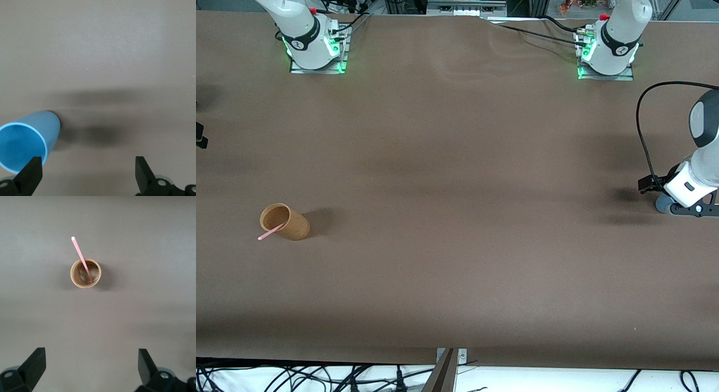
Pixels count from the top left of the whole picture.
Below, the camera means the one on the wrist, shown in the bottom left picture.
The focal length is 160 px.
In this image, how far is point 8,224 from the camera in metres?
0.536

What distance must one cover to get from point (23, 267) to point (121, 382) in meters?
0.568

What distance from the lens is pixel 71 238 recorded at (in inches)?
20.92

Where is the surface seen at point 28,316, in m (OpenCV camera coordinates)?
(-0.257, 0.084, 0.588)

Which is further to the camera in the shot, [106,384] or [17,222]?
[106,384]

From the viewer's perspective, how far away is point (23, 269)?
22.01 inches

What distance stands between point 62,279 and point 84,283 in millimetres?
102

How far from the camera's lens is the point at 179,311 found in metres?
0.551

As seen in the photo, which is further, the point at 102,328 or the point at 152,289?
the point at 102,328

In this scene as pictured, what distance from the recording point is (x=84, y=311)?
0.572 metres

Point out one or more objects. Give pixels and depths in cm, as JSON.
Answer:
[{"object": "pink chopstick", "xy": [81, 258], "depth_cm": 39.6}]

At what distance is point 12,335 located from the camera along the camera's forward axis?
0.604m

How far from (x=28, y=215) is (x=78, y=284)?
305 mm

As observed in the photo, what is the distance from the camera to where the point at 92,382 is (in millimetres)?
621

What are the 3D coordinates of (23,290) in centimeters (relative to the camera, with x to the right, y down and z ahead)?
(-26.6, -1.1, 57.2)

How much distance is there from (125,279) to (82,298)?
6.52 inches

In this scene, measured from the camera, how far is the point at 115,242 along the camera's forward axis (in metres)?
0.525

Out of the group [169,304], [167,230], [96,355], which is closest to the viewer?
[167,230]
